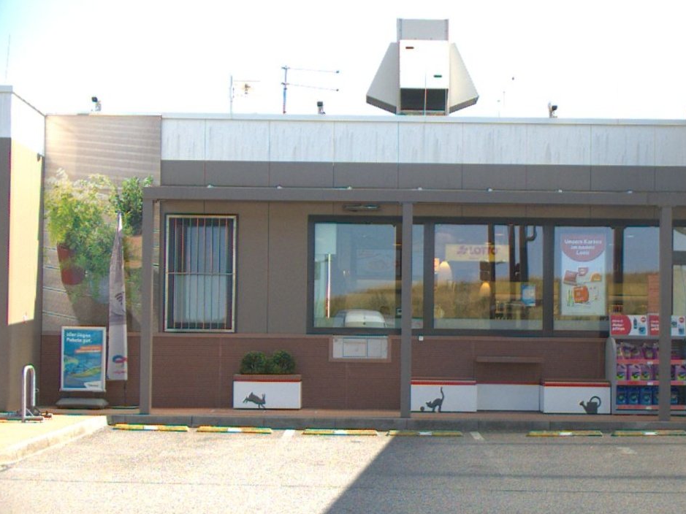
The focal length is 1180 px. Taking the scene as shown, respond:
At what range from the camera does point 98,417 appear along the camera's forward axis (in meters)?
15.9

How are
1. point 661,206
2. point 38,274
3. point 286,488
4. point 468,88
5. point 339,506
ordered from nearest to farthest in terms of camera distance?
1. point 339,506
2. point 286,488
3. point 661,206
4. point 38,274
5. point 468,88

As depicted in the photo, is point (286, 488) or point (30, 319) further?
point (30, 319)

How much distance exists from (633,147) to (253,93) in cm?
645

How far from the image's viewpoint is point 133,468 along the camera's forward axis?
11.9 metres

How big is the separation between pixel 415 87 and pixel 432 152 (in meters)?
2.43

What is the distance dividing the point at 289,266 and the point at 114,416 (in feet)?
11.9

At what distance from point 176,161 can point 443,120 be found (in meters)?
4.19

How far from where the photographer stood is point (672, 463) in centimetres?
1265

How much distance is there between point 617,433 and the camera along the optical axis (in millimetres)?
15614

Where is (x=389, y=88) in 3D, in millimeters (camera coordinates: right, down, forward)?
(816, -2849, 21094)

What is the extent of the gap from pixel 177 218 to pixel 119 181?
41.4 inches

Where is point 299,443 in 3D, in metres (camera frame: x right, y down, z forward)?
(-0.53, 2.18, 14.39)

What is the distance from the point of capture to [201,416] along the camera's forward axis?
1637cm

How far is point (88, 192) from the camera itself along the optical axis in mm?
18422

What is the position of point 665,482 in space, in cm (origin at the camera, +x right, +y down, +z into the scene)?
(313, 209, 1129)

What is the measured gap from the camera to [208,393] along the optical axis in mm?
18180

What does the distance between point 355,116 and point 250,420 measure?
194 inches

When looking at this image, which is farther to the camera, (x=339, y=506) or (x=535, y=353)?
(x=535, y=353)

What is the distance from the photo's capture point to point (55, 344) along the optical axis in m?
18.3

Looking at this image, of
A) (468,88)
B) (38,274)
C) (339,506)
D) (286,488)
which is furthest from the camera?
(468,88)

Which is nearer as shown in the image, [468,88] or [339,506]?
[339,506]

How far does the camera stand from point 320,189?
16.8 metres
